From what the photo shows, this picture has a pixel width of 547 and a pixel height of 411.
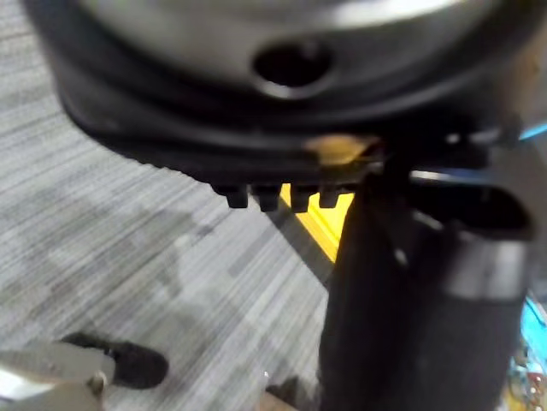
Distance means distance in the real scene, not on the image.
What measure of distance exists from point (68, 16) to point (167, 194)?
0.637m

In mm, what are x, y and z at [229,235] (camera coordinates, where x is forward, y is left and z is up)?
(681, 148, -43)

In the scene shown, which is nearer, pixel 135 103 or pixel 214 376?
pixel 135 103

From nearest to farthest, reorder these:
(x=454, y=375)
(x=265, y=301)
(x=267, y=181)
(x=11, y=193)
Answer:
1. (x=454, y=375)
2. (x=267, y=181)
3. (x=11, y=193)
4. (x=265, y=301)

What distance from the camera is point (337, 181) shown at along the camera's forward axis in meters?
0.075

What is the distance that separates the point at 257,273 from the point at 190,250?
0.190m

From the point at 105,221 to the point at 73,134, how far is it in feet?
0.689

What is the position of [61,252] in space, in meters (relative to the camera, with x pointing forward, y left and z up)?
(0.507, 0.444, -0.066)

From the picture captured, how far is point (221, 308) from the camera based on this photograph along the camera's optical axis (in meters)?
0.627

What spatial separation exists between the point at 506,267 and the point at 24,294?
2.231 feet

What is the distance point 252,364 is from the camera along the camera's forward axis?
640 millimetres

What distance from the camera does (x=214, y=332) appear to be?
0.607 m

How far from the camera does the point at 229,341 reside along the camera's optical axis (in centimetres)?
62.1

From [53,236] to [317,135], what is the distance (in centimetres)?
65.3

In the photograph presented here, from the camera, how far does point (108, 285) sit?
53.1 centimetres

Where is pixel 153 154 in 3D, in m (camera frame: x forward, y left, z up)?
(0.061, 0.031, 0.015)

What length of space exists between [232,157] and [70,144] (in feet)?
2.264

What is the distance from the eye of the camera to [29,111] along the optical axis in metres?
0.536

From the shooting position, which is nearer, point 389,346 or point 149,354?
point 389,346

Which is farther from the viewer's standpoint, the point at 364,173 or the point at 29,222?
the point at 29,222

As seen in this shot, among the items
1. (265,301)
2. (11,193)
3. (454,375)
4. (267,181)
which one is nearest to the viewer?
(454,375)

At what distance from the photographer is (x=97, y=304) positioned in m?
0.514

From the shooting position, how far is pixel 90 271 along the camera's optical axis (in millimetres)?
522
